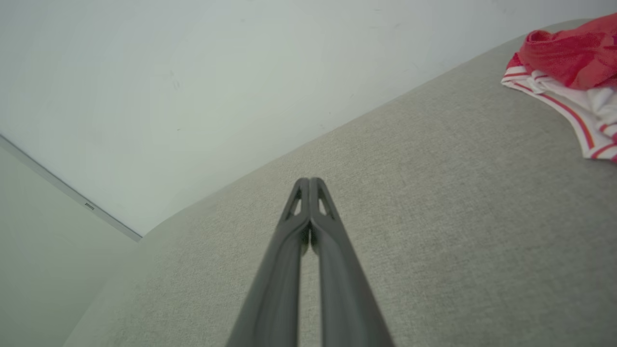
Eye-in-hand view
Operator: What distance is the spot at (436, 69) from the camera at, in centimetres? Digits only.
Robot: 55.6
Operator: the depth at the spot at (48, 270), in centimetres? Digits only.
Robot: 77.9
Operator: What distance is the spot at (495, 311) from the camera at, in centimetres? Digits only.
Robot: 13.8
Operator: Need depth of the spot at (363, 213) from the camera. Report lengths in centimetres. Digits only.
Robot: 24.3
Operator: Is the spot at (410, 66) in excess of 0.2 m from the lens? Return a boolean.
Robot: true
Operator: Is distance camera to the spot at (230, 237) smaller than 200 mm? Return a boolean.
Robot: false
